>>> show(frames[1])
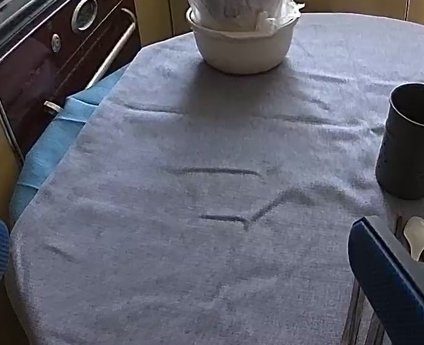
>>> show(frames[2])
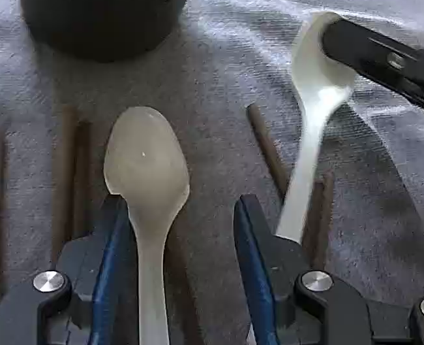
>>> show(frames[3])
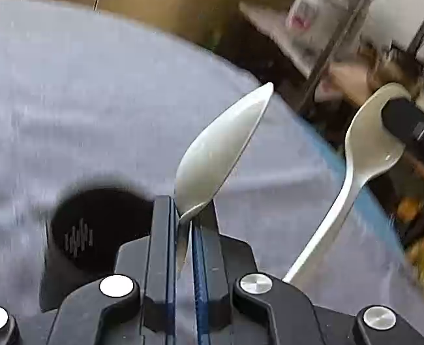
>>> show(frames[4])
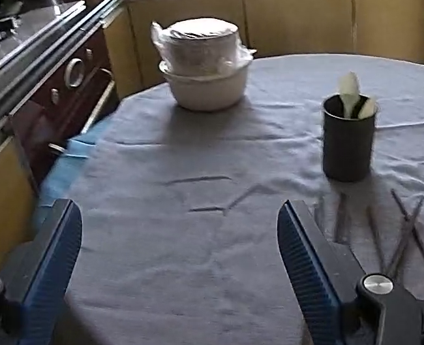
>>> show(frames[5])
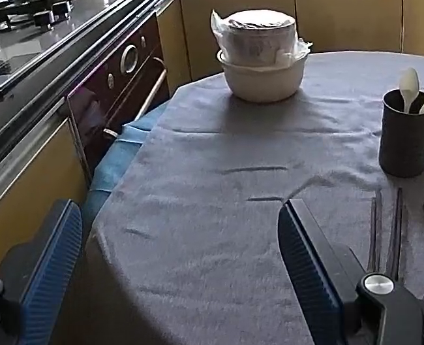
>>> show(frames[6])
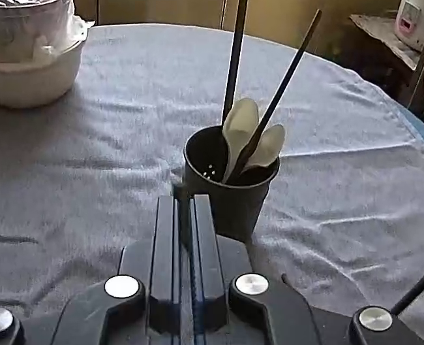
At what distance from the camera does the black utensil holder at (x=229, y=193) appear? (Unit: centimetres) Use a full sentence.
Looking through the camera, the black utensil holder at (x=229, y=193) is about 31.7 cm away.

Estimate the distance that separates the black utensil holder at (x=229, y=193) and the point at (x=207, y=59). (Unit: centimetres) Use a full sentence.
The Euclidean distance from the black utensil holder at (x=229, y=193) to the point at (x=207, y=59) measures 40.8 cm.

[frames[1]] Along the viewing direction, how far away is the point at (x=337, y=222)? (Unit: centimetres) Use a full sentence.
The z-distance from the camera to the point at (x=337, y=222) is 39.8 cm.

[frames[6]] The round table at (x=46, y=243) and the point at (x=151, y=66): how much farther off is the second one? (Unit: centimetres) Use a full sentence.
The depth of the point at (x=151, y=66) exceeds that of the round table at (x=46, y=243) by 26.8 cm.

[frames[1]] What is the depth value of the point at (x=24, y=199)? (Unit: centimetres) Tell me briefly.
The point at (x=24, y=199) sits 44.4 cm from the camera.

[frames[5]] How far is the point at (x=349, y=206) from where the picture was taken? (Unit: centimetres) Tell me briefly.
The point at (x=349, y=206) sits 49.9 cm from the camera.

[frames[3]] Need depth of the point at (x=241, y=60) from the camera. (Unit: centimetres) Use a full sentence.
The point at (x=241, y=60) lies at roughly 150.7 cm from the camera.

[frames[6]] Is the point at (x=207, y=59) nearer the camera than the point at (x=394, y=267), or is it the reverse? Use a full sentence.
Comparing the point at (x=207, y=59) with the point at (x=394, y=267), the nearer to the camera is the point at (x=394, y=267).

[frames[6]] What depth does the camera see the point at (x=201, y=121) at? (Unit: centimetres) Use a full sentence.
Looking through the camera, the point at (x=201, y=121) is about 53.2 cm away.

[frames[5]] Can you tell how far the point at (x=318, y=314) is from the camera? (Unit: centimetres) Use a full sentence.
Relative to the camera, the point at (x=318, y=314) sits at a depth of 8.6 cm.

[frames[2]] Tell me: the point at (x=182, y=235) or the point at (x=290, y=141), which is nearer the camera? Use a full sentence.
When the point at (x=182, y=235) and the point at (x=290, y=141) are compared by distance to the camera, the closer is the point at (x=182, y=235).

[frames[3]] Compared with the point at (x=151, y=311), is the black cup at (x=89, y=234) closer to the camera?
no

